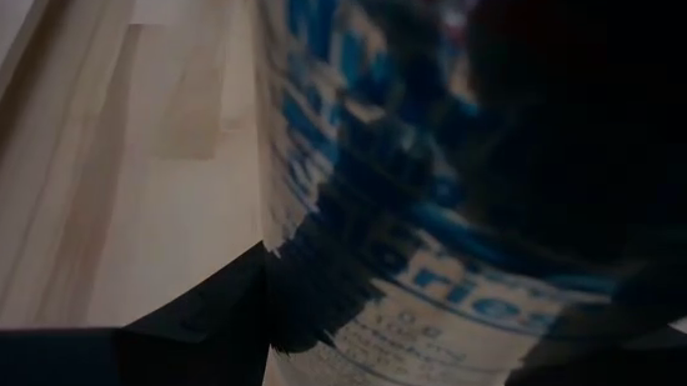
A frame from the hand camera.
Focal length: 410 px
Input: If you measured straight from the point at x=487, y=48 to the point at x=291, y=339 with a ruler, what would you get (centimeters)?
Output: I get 7.3 centimeters.
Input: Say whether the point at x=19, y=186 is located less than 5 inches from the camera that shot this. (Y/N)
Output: N
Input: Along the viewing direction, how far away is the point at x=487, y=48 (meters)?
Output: 0.041 meters, roughly.
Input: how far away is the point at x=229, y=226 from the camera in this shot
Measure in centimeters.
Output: Maybe 28.6 centimeters.
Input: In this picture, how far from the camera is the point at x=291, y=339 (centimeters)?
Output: That's 9.0 centimeters.
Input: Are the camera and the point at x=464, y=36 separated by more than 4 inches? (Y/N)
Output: N
